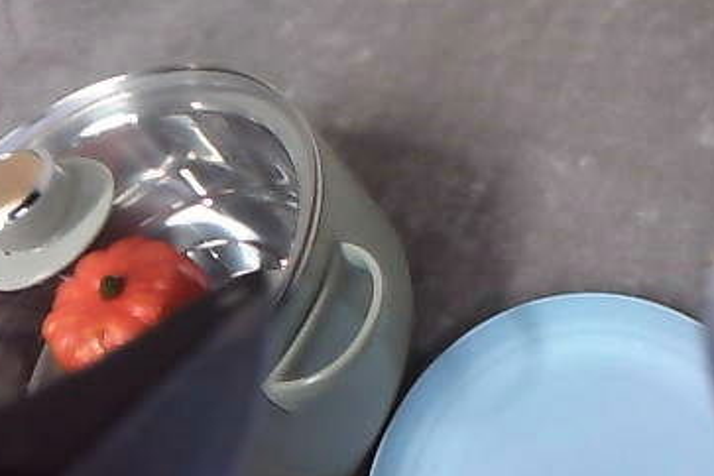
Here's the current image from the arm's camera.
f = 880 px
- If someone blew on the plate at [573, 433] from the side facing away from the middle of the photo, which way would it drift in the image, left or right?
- Left.
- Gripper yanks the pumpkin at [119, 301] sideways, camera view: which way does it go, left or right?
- Right.
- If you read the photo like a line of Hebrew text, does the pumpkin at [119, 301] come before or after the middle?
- After.
